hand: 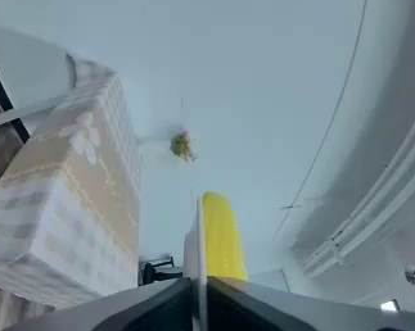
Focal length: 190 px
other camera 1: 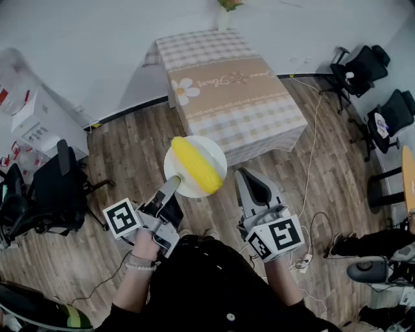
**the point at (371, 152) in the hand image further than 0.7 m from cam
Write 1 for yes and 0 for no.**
1

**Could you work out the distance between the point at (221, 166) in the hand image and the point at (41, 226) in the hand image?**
About 1.26 m.

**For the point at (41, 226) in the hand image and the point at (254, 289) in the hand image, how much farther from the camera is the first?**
About 0.18 m.

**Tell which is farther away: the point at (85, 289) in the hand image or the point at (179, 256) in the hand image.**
The point at (179, 256) in the hand image.

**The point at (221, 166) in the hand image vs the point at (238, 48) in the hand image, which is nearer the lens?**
The point at (238, 48) in the hand image.

